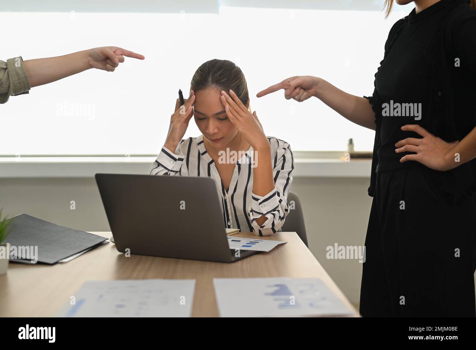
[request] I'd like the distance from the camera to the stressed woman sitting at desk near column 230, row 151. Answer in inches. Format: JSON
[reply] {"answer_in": 86.1}
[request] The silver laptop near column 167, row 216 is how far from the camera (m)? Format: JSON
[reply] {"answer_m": 1.536}
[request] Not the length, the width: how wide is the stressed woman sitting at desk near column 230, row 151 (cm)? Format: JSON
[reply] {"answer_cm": 36.8}
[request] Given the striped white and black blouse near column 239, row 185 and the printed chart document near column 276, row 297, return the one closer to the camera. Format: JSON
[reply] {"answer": "printed chart document"}
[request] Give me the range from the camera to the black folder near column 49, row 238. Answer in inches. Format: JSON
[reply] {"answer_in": 66.5}
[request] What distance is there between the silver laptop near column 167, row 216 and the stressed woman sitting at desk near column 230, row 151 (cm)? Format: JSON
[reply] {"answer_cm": 68.5}
